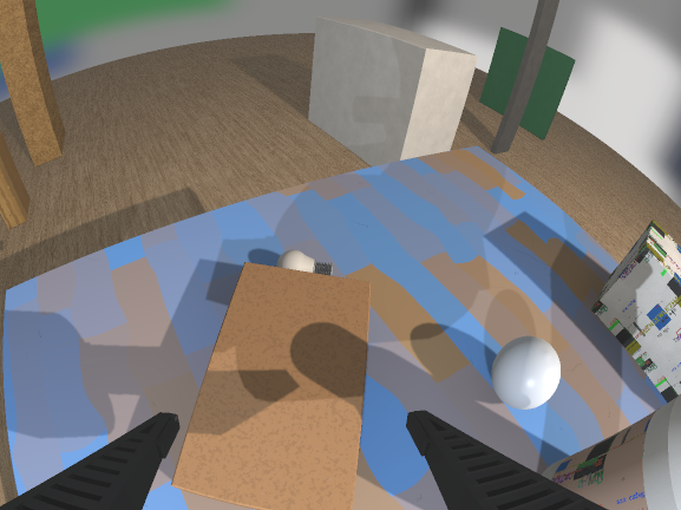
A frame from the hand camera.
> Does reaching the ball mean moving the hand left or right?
right
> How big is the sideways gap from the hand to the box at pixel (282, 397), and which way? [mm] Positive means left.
+4
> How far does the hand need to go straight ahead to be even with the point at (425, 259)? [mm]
146
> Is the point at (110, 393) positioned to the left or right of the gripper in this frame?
left
